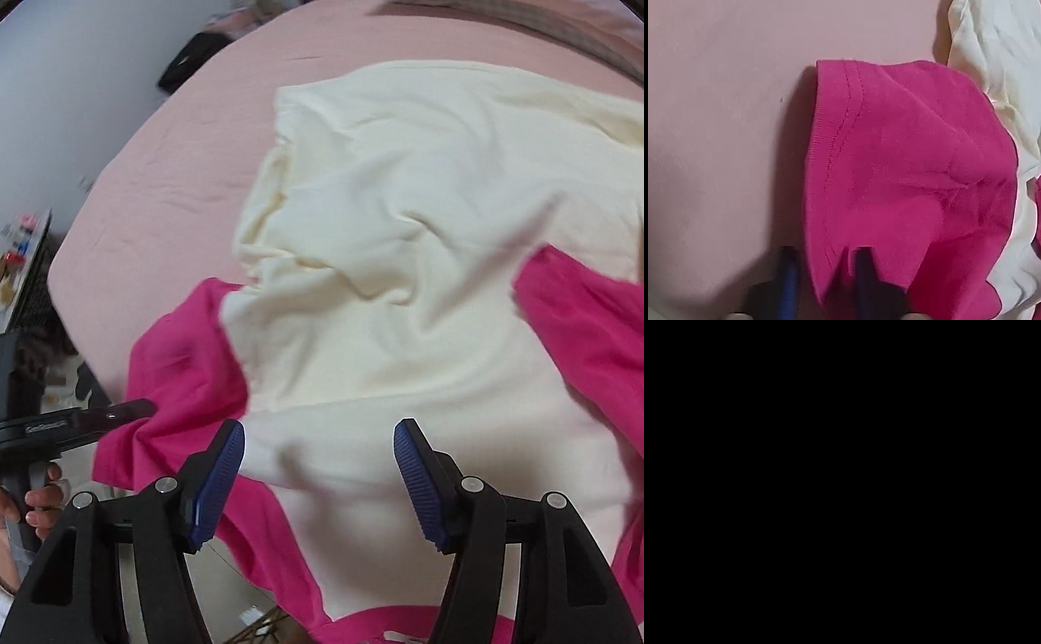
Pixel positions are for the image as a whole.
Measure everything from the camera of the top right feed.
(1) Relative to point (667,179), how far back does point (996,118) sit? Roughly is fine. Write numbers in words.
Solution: Three inches.
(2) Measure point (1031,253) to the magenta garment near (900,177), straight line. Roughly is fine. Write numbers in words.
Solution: Ten inches.
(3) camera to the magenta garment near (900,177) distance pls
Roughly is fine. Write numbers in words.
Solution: Five inches.
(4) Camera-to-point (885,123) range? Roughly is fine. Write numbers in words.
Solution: Five inches.
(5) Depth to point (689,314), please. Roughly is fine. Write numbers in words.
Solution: Four inches.
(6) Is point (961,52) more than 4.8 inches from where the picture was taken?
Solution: Yes.
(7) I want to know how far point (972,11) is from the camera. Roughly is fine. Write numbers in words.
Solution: Eight inches.
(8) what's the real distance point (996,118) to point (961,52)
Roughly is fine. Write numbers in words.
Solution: Two inches.
